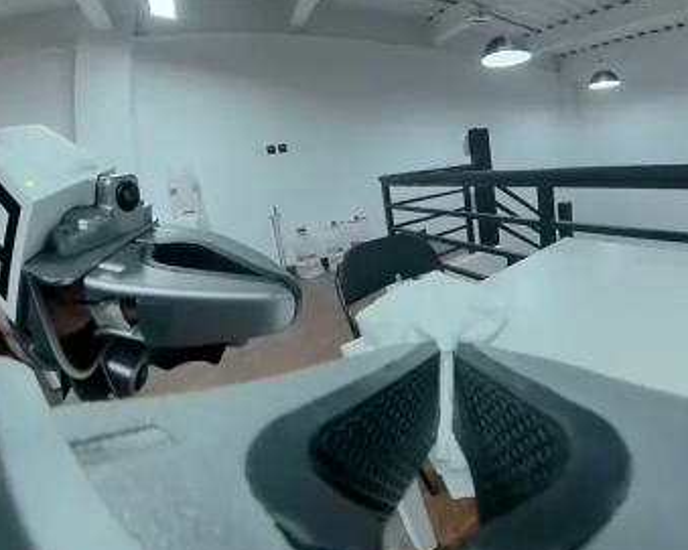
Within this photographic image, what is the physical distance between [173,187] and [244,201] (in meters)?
0.665

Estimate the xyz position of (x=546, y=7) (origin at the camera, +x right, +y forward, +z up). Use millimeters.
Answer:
(2312, 2224, 3253)

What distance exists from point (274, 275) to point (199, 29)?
11.191 ft

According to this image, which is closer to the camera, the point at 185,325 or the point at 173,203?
the point at 185,325

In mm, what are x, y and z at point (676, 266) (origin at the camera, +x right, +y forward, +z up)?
(761, 459, -41)

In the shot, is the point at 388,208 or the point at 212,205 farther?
the point at 212,205

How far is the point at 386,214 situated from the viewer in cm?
230.9

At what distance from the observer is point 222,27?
2.408 m

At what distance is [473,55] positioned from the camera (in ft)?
10.722

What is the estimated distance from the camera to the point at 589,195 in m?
4.220

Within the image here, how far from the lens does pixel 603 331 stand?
414mm

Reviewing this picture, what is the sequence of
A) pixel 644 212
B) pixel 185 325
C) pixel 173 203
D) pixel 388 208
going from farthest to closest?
pixel 644 212, pixel 173 203, pixel 388 208, pixel 185 325

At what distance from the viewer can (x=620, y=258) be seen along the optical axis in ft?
1.961

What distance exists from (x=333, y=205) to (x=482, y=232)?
1.596m

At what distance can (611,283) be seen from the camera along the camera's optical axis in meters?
0.526

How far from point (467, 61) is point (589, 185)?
143.99 inches

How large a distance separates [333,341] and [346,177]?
1795 millimetres

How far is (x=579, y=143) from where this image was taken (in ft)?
13.536

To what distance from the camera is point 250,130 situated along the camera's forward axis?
9.409 feet

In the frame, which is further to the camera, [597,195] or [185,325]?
[597,195]

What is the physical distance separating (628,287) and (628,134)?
5.446 meters

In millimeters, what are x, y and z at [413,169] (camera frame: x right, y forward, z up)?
(795, 3498, 1260)

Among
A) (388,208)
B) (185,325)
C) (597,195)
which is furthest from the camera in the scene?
(597,195)
